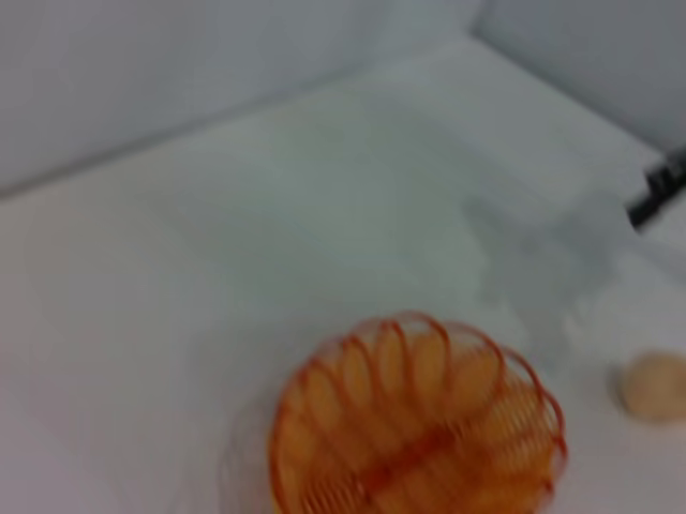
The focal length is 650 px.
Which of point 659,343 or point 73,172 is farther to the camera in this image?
point 659,343

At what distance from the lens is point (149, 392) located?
1.139ft

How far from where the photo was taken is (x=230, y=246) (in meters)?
0.444

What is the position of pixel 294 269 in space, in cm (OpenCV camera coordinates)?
(-2.9, 0.7, 45.0)

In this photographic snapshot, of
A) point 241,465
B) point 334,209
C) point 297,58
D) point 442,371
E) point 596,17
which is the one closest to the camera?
point 241,465

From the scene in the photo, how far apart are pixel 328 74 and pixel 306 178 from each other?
6.99 inches

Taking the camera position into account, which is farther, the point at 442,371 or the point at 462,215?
the point at 462,215

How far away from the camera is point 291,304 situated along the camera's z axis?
1.395ft

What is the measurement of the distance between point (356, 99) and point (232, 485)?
429 millimetres

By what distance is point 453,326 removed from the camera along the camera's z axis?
0.462 metres

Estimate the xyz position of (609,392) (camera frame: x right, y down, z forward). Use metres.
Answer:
(0.196, 0.095, 0.472)

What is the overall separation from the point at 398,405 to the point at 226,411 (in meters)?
0.102

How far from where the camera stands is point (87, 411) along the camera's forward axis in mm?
328

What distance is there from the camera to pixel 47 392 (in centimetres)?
32.9

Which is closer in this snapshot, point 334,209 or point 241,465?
point 241,465

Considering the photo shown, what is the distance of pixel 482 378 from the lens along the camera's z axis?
413 millimetres

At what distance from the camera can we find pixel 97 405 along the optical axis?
1.091 ft

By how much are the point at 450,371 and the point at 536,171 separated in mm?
331

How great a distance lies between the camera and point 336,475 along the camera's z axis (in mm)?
347

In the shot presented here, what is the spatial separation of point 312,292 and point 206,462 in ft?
0.470

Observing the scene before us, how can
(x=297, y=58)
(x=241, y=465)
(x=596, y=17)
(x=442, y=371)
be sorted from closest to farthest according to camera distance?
(x=241, y=465) < (x=442, y=371) < (x=297, y=58) < (x=596, y=17)

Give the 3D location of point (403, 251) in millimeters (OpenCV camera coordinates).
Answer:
(53, -7, 504)

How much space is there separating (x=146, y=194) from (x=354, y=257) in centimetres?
15.3
